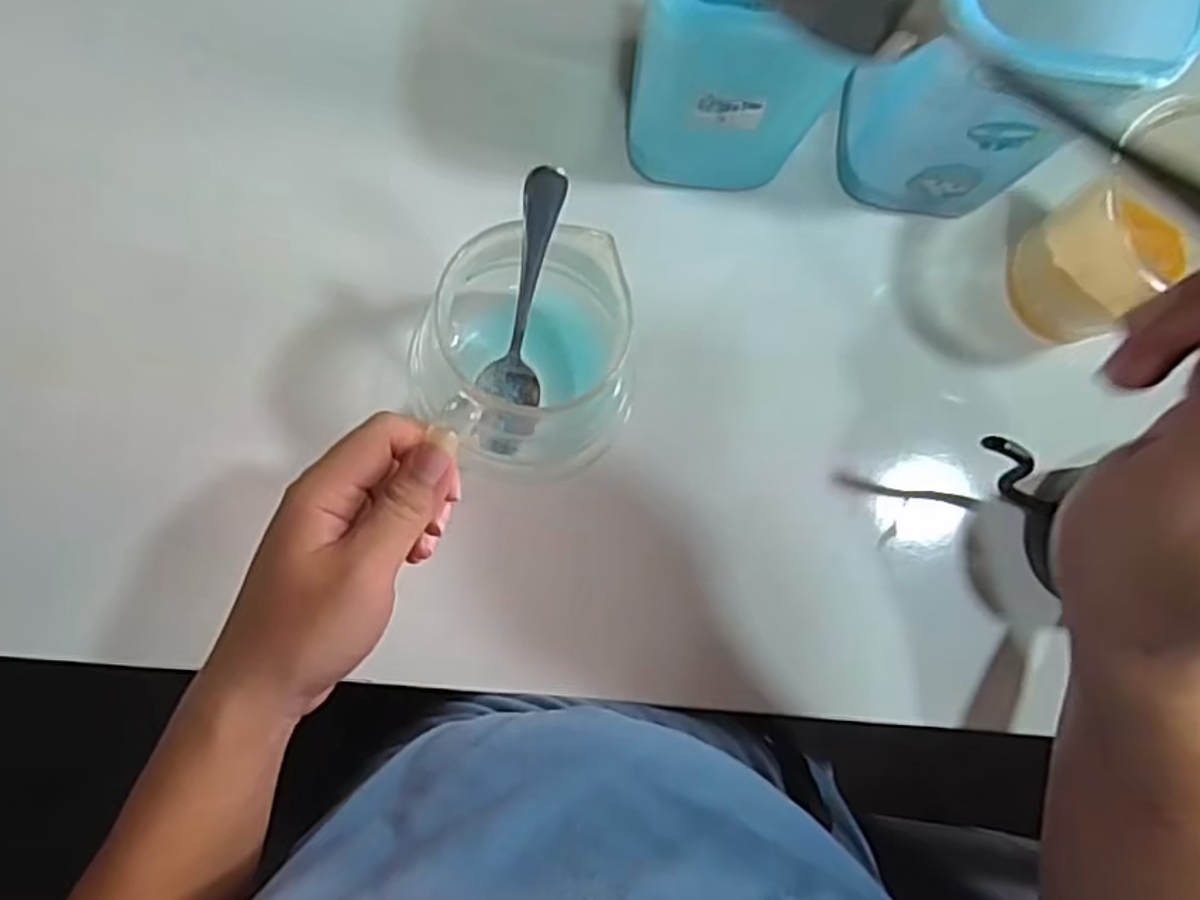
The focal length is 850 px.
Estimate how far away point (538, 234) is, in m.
0.351
